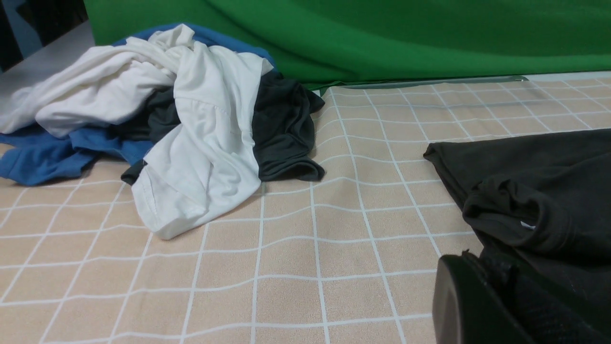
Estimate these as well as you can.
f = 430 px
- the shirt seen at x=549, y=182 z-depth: 354 mm
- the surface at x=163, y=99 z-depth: 489 mm
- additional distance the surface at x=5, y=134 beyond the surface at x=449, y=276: 405 mm
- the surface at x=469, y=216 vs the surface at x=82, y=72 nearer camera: The surface at x=469, y=216
